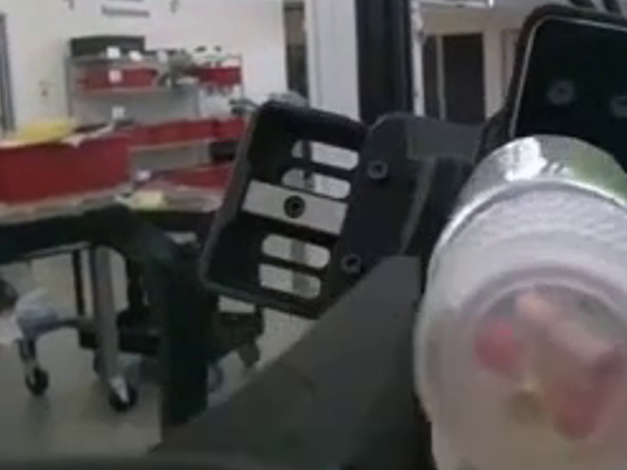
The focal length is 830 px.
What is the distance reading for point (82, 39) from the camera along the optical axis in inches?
217.63

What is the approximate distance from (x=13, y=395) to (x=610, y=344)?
4.216 m

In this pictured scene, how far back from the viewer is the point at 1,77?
18.257ft

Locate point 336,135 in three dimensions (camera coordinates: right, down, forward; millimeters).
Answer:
(7, -29, 233)

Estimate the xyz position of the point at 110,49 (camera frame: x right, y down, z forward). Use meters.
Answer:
(-1.306, -1.226, 5.503)

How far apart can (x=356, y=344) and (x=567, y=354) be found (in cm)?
2.0

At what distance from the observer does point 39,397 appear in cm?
398.9

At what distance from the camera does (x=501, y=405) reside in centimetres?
8.0

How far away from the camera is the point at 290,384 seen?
0.239 ft

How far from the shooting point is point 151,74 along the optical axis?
17.915 ft

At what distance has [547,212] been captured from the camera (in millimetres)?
82

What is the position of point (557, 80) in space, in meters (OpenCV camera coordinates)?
(0.070, -0.044, 0.223)

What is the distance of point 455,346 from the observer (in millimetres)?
80

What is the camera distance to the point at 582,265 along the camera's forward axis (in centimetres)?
7.6

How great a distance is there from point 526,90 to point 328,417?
17.5 cm

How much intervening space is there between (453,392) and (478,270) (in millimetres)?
12
